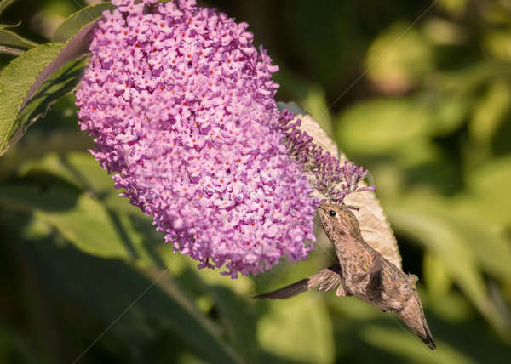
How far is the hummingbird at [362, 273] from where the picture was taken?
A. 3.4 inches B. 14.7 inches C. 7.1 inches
B

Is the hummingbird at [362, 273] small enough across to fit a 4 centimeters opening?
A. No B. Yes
B

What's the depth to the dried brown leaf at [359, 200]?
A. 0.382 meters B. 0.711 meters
A

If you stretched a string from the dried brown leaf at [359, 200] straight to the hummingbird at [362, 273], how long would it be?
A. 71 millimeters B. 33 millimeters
B

